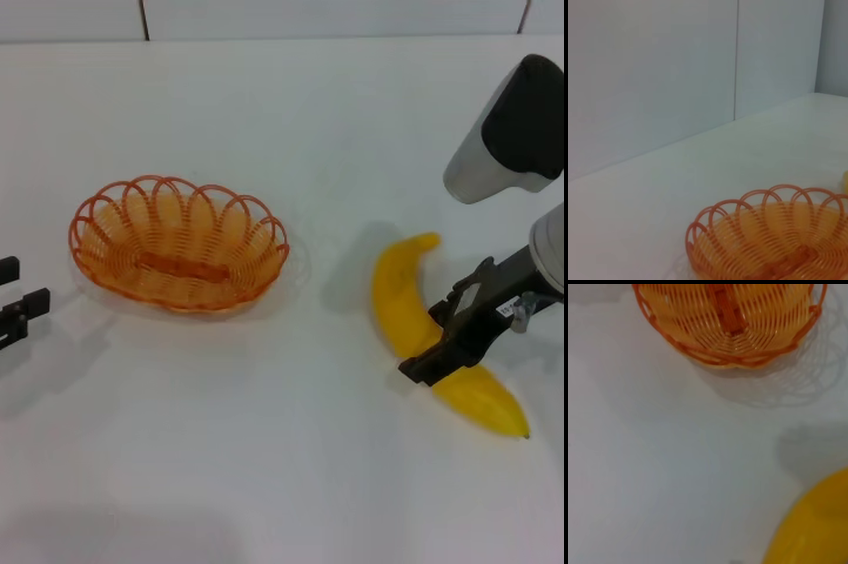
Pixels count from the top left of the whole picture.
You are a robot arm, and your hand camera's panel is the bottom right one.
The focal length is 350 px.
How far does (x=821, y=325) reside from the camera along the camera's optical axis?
0.256 meters

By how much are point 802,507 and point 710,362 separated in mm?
102

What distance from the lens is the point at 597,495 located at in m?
0.231

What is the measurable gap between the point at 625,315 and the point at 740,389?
0.380ft

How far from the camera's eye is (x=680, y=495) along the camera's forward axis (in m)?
0.223

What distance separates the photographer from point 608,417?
25.2 cm

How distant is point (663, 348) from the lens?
26.8 centimetres

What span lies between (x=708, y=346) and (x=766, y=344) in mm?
40

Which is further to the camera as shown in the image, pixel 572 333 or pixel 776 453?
pixel 572 333

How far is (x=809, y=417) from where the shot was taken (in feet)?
0.757

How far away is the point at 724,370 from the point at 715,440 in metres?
0.053

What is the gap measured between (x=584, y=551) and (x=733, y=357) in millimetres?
148

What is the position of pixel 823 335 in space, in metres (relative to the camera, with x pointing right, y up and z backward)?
(0.082, 0.063, -0.252)

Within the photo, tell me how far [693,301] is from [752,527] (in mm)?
169

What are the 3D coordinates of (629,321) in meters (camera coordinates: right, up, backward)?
(-0.062, 0.081, -0.282)

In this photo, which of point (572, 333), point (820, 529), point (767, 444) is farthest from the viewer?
point (572, 333)

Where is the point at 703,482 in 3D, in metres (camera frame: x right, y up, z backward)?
(-0.003, -0.037, -0.224)

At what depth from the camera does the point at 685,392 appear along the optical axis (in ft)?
0.823

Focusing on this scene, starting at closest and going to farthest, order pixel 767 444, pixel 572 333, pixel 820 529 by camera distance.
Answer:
1. pixel 820 529
2. pixel 767 444
3. pixel 572 333

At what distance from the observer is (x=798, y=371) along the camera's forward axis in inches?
9.62

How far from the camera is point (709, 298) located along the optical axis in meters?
0.271

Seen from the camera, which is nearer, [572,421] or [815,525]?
[815,525]
